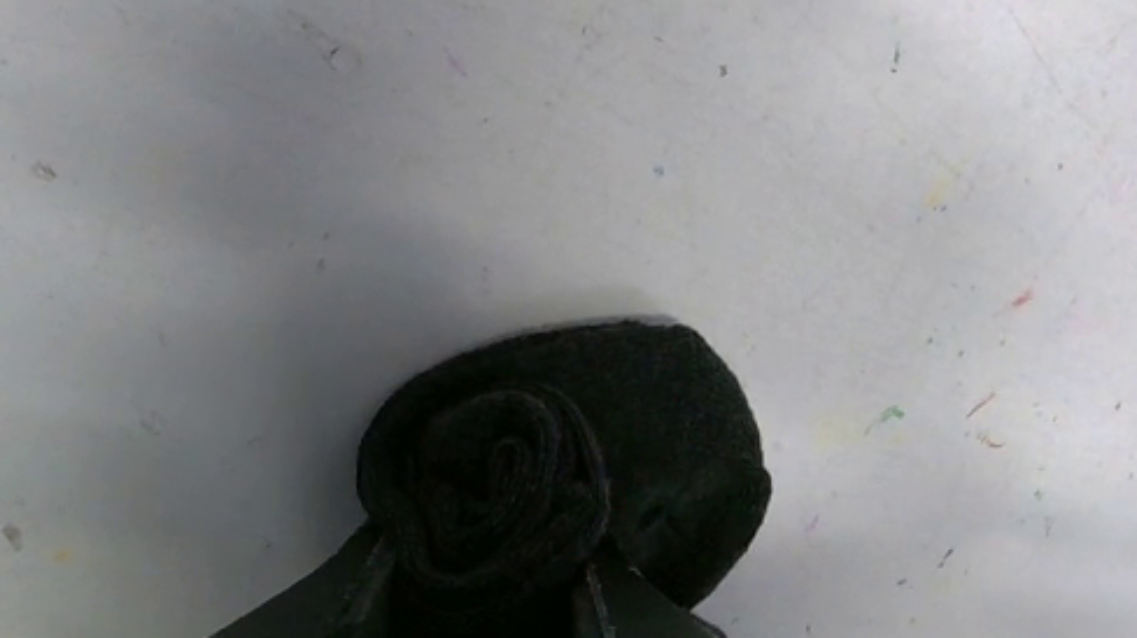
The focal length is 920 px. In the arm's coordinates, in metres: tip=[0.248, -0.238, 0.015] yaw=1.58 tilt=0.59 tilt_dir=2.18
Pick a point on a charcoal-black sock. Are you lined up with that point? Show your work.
Charcoal-black sock: pixel (499, 457)
Spot straight below the gripper: (470, 491)
Offset right in the image: about -0.003 m
Offset up in the image: about 0.019 m
Image right, in the arm's axes = (cos(yaw), sin(yaw)) = (cos(1.58), sin(1.58)) = (-0.009, 1.000)
Image up, in the arm's axes = (-sin(yaw), cos(yaw)) = (-1.000, -0.009)
Move = offset right * image right + offset up * image up = -0.003 * (-0.009, 1.000) + 0.019 * (-1.000, -0.009) = (-0.019, -0.003) m
Goal = tip + move = (0.248, -0.238) + (-0.019, -0.003) = (0.229, -0.241) m
Distance to move = sqrt((-0.019)^2 + (-0.003)^2) = 0.019 m
Lined up (within 0.02 m)? 0.019 < 0.02, so yes
